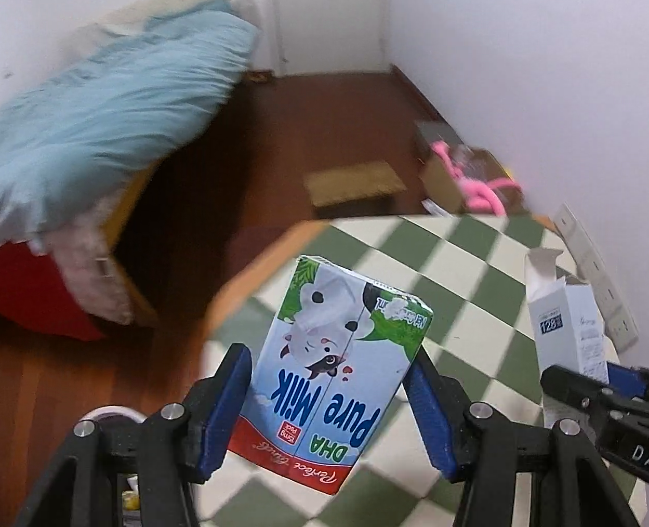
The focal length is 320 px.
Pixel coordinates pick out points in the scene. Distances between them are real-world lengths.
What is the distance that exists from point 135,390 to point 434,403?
2.975 feet

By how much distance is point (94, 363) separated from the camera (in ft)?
2.517

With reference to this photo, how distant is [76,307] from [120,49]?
181.4 centimetres

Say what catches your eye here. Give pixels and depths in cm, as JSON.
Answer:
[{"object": "DHA Pure Milk carton", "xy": [339, 370], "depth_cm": 10.3}, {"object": "green-and-cream checked tabletop", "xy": [458, 271], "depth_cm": 41.8}, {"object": "small brown mat", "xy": [354, 183], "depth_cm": 90.8}, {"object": "blue pillow", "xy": [79, 141], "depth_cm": 45.6}]

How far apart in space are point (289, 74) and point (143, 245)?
1857 mm

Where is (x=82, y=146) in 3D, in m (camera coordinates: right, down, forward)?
(-0.463, -0.224, 0.450)

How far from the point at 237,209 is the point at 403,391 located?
39.36 inches

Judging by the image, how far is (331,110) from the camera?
5.671ft

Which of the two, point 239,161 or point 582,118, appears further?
point 239,161

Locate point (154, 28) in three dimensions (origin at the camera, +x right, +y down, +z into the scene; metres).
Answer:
(-1.160, -1.602, 1.501)

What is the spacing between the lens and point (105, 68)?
1.243m

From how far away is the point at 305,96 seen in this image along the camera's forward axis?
187.8 centimetres

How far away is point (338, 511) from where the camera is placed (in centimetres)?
24.1

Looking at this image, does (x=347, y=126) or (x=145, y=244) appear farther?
(x=347, y=126)

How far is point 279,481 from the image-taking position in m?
0.263

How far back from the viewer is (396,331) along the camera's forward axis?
0.103m

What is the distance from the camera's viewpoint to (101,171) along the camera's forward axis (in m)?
0.482

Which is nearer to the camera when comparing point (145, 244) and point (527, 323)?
point (527, 323)
